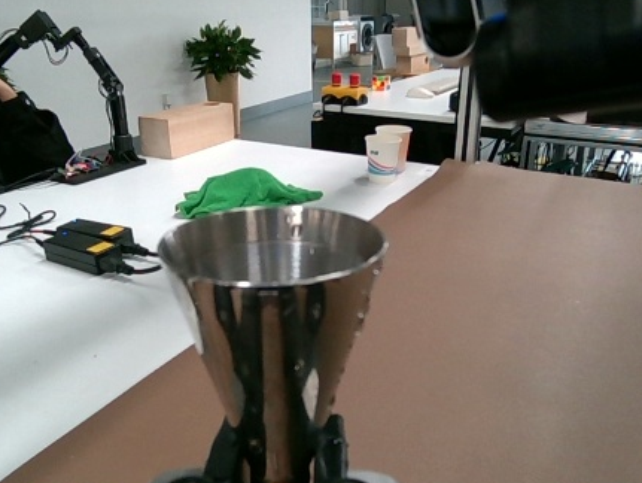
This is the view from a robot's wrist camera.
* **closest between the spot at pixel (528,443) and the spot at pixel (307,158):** the spot at pixel (528,443)
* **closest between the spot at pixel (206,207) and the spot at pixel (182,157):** the spot at pixel (206,207)
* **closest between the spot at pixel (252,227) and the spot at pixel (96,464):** the spot at pixel (252,227)
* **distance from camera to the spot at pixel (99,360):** 57.3 centimeters
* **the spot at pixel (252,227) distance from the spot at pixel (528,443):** 39.4 centimeters
